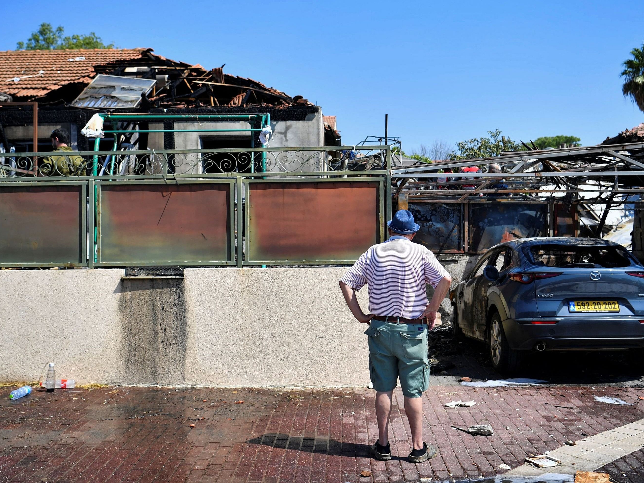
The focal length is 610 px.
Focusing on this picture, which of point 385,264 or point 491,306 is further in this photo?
point 491,306

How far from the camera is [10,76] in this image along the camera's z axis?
1511cm

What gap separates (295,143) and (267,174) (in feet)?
21.6

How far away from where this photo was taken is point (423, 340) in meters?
4.54

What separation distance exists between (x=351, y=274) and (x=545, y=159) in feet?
21.6

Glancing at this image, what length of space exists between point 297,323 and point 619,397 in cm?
353

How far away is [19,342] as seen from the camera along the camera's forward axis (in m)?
6.96

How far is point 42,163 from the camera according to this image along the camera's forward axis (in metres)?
9.08

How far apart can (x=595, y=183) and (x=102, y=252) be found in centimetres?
856

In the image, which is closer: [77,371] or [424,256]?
[424,256]

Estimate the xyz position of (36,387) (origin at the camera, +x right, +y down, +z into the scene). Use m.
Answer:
(-3.25, 1.66, 6.90)

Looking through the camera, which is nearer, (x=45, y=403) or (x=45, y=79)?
(x=45, y=403)

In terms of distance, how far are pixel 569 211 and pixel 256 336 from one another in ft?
31.9

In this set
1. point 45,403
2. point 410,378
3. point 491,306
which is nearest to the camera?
point 410,378

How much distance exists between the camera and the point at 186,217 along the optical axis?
7080 millimetres

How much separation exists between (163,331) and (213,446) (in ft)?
7.26

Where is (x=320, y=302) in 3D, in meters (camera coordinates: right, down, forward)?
(-0.02, 0.67, 6.70)

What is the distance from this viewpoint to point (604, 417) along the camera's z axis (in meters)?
5.71

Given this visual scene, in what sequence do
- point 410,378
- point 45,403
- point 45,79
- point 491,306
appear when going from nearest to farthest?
point 410,378
point 45,403
point 491,306
point 45,79

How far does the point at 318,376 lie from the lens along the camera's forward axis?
6.72 meters

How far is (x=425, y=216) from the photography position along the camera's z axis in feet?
45.9

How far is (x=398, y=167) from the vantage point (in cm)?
972

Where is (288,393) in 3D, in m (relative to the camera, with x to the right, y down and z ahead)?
(-0.36, 1.65, 6.57)
